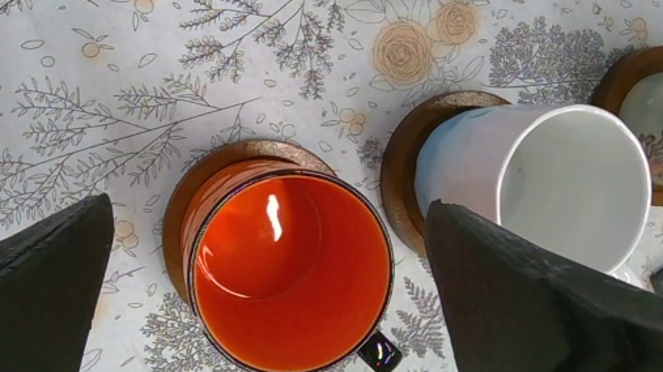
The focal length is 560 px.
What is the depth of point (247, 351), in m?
0.238
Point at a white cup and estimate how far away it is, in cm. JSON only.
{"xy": [543, 166], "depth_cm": 33.1}
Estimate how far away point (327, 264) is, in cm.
29.9
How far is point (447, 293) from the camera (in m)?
0.136
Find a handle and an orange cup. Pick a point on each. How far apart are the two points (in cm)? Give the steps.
Handle: at (378, 350), depth: about 25.6 cm
Orange cup: at (285, 246), depth: about 31.4 cm
Offset across the image: about 5.6 cm
Depth offset = 31.4 - 25.6 = 5.8 cm
Straight-line distance = sqrt(offset across the image^2 + depth offset^2) = sqrt(5.6^2 + 5.8^2) = 8.1 cm
